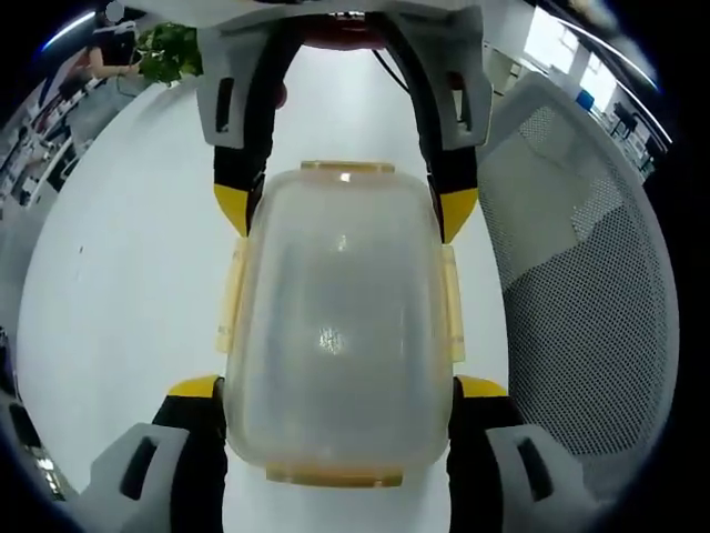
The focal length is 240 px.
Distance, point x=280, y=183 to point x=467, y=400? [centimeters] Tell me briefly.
The segment joining point x=280, y=183 and point x=467, y=400 has a length of 18.0 centimeters.
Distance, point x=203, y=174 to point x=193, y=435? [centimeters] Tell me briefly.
The segment joining point x=203, y=174 and point x=193, y=435 has a length of 28.5 centimeters.
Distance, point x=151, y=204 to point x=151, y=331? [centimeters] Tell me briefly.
The segment joining point x=151, y=204 and point x=151, y=331 has a length of 17.2 centimeters.
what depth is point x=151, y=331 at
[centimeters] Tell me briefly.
From where the picture was taken, point x=151, y=331 is about 16.0 centimeters away.
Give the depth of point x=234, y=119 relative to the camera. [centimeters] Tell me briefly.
The distance between the lens and point x=234, y=119 is 7.8 centimeters.
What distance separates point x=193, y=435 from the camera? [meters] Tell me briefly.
From the lens, point x=193, y=435 is about 0.050 meters away.
